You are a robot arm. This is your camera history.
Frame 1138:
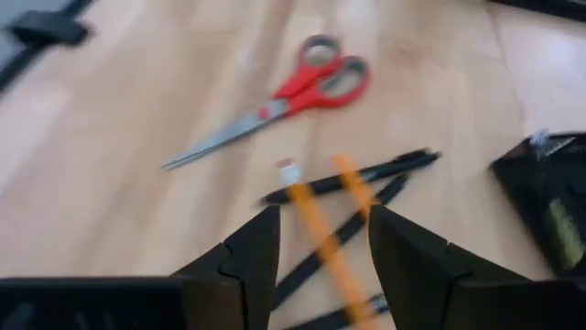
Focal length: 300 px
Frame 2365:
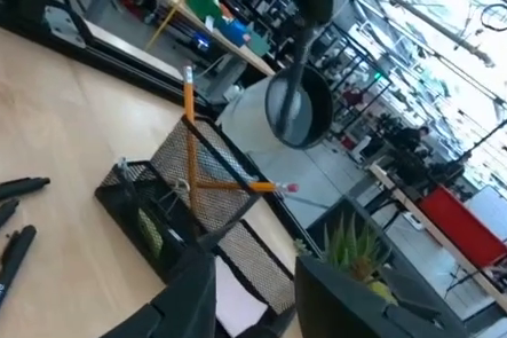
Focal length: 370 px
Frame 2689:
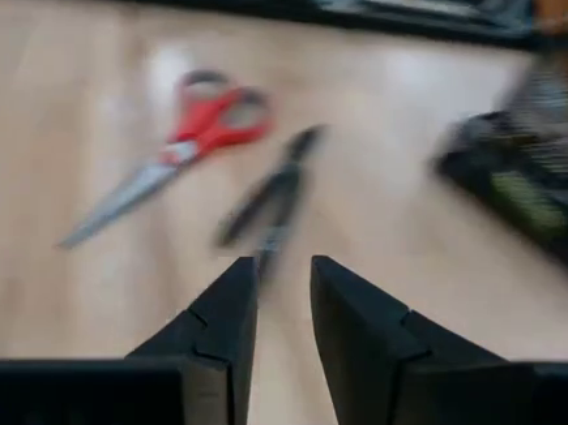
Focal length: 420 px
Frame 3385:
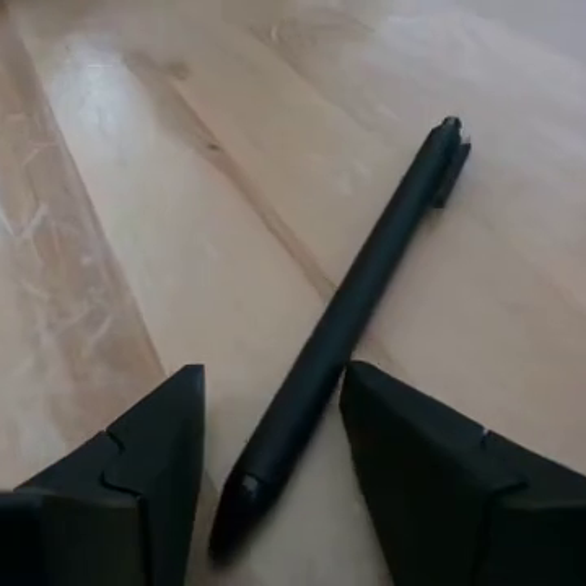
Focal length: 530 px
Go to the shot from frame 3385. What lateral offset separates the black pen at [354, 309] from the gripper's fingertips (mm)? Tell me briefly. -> Just about 16mm right.
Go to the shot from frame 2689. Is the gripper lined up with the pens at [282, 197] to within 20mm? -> No.
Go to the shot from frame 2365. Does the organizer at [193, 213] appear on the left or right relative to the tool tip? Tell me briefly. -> The organizer at [193, 213]? left.
